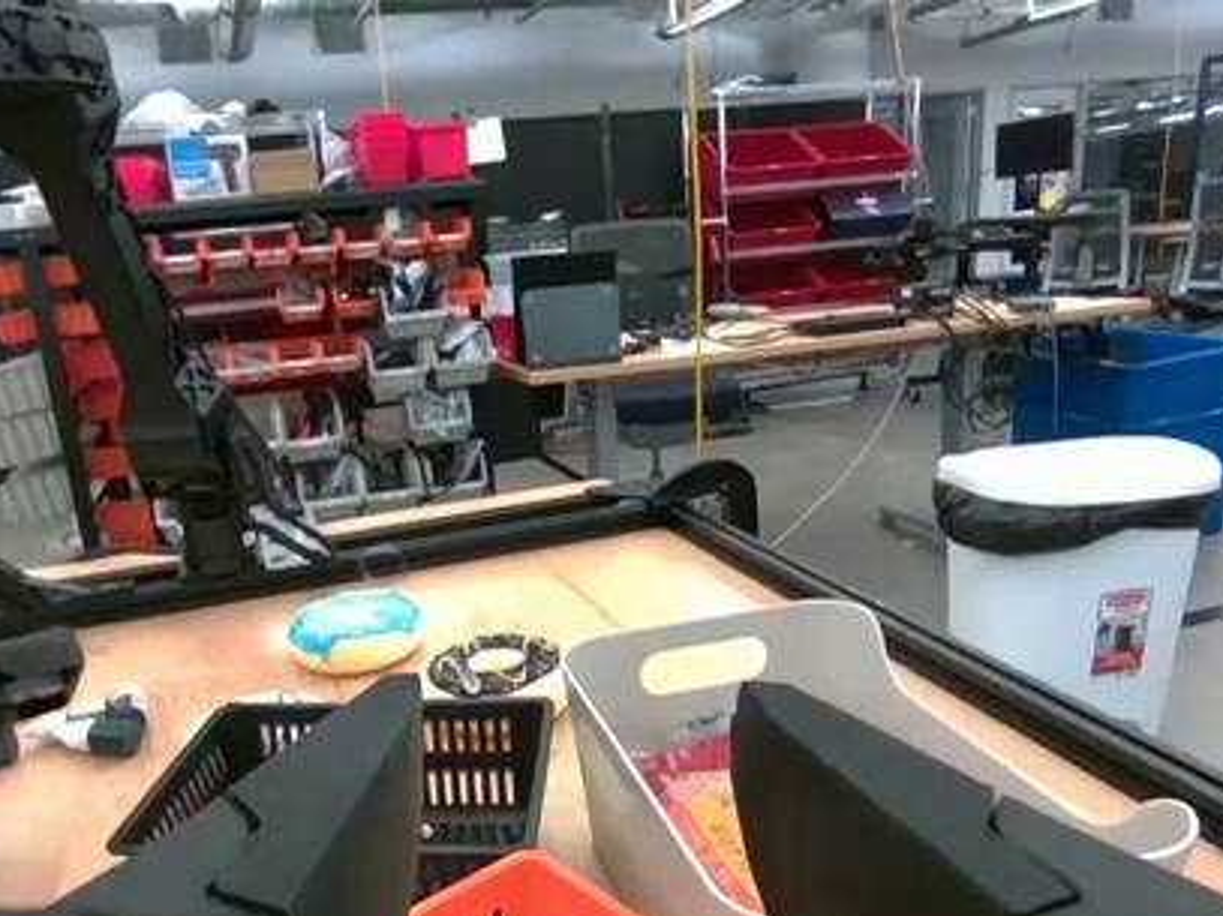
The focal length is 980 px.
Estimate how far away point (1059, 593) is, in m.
1.612
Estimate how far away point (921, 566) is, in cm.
267.0
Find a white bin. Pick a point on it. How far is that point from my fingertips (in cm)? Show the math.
Where the fingertips would meet: pixel (577, 715), depth ≈ 10.9 cm
White bin: pixel (1071, 515), depth ≈ 154.9 cm
Forward = object depth − fingertip depth = 154.9 − 10.9 = 144.0 cm
Right of the fingertips ≈ 93.1 cm
Down from the fingertips ≈ -7.3 cm
Total distance = √(forward² + right² + down²) = √(144.0² + 93.1² + (-7.3)²) = 171.6 cm
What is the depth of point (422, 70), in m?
4.395
